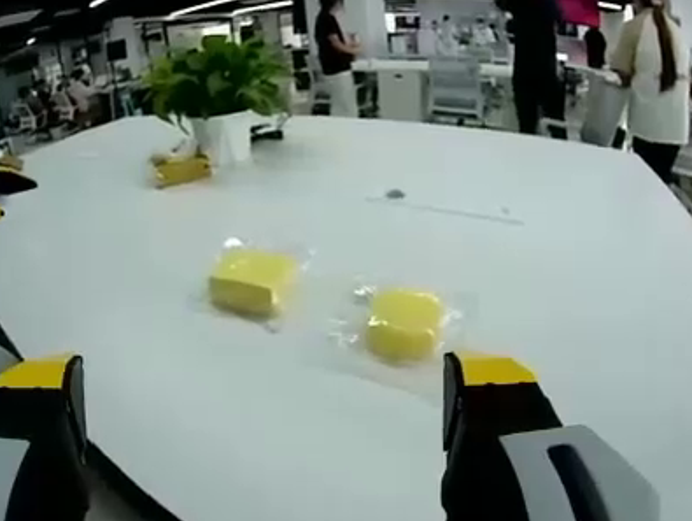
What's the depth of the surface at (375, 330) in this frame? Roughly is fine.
About 36 cm.
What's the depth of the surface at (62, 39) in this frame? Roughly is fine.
About 372 cm.
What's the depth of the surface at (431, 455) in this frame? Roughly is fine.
About 27 cm.
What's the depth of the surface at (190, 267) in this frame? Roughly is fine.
About 49 cm.
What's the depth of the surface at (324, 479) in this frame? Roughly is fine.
About 25 cm.
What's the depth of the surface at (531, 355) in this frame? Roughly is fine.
About 34 cm.
